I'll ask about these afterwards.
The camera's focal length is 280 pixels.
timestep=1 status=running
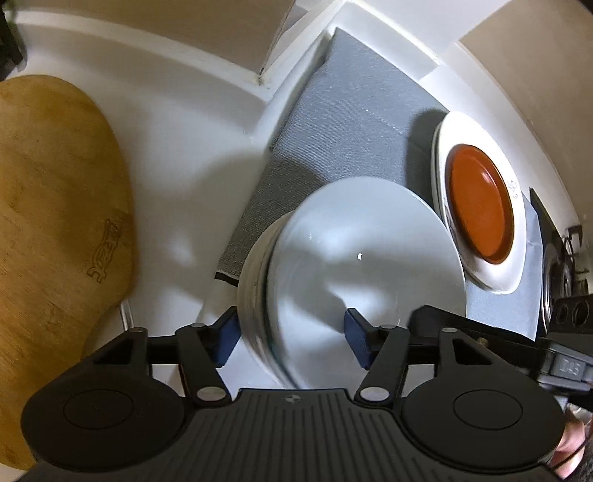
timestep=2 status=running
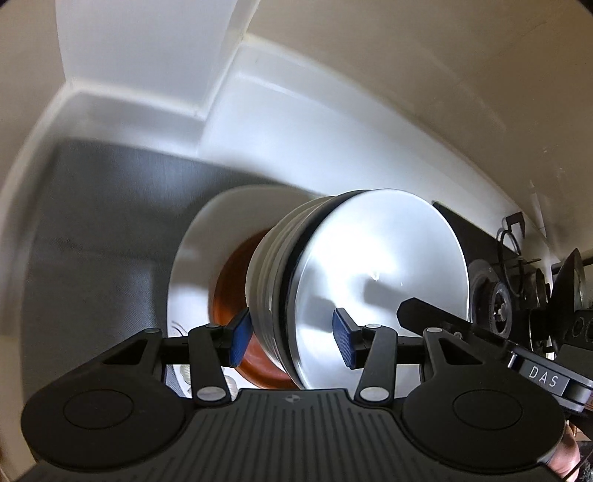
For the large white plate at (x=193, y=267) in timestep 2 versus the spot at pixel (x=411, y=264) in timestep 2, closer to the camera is the spot at pixel (x=411, y=264) in timestep 2.
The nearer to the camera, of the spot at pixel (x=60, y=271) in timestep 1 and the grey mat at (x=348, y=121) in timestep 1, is the spot at pixel (x=60, y=271) in timestep 1.
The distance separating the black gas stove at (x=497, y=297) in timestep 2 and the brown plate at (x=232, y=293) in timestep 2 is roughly 441 millimetres.
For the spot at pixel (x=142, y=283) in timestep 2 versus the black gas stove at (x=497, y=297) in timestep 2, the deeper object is the black gas stove at (x=497, y=297) in timestep 2.
